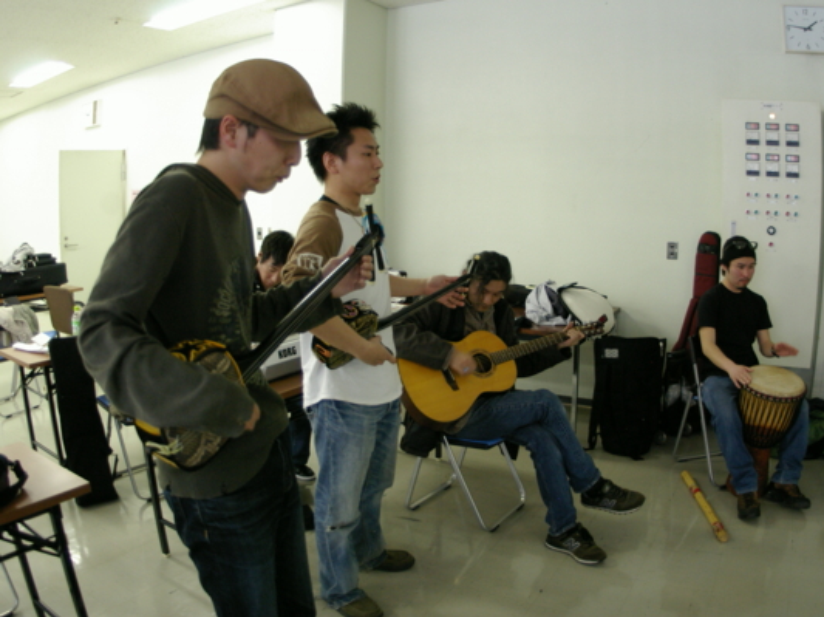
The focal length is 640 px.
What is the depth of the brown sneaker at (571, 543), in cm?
261.9
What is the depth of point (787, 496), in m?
2.991
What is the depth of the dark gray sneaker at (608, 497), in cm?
268.0
